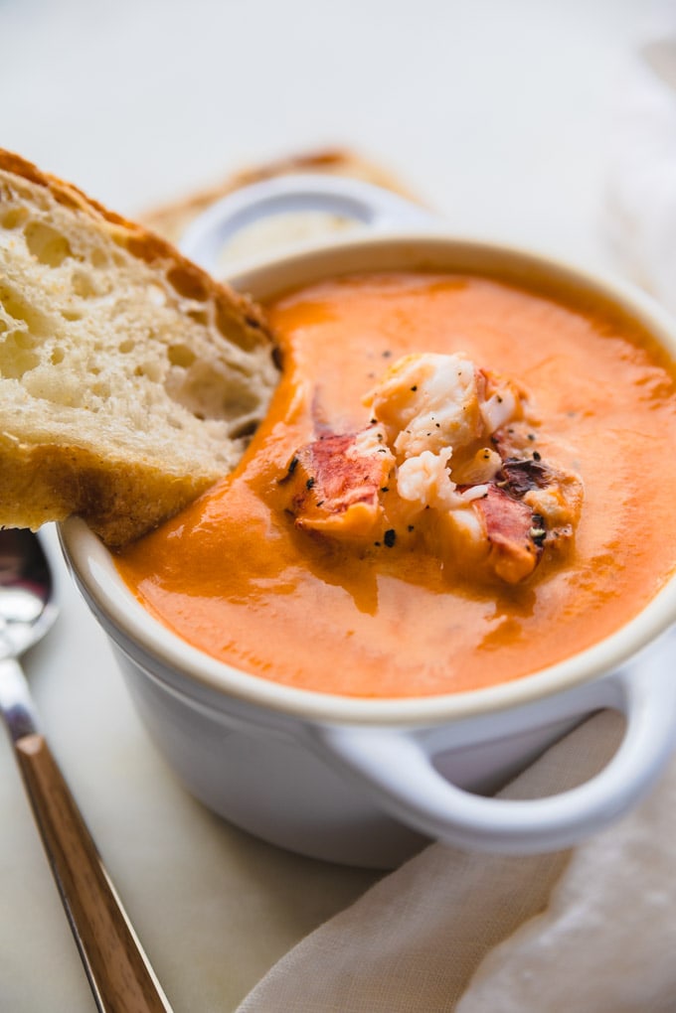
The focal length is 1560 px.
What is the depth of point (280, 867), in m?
0.29
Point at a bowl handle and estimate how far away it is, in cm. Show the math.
Location: (297, 202)
Endpoints: (188, 228), (434, 216)
Apparent span = √((434 − 188)² + (228 − 216)²) = 246 px
Physical span ≈ 5.4 cm
Depth = focal length × physical span / apparent span = 1560 × 5.4 / 246 = 34.2 cm
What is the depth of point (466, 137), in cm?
44.1
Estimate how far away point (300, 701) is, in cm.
25.5
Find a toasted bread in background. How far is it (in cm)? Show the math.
Location: (268, 170)
Endpoints: (143, 220), (386, 170)
Apparent span = √((386 − 143)² + (220 − 170)²) = 248 px
Physical span ≈ 6.5 cm
Depth = focal length × physical span / apparent span = 1560 × 6.5 / 248 = 40.9 cm
